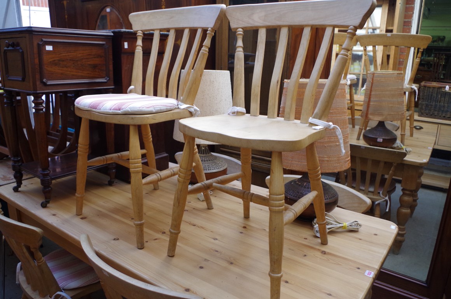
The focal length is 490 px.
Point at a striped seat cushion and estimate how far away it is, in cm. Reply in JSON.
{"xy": [124, 103], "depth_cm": 154.7}
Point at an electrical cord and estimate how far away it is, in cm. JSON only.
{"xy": [335, 225], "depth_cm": 169.1}
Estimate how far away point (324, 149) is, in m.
1.644
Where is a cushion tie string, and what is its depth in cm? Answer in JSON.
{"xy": [329, 126], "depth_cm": 142.4}
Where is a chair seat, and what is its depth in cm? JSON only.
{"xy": [247, 133], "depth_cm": 134.8}
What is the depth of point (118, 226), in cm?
172.3
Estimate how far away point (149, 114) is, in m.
1.537
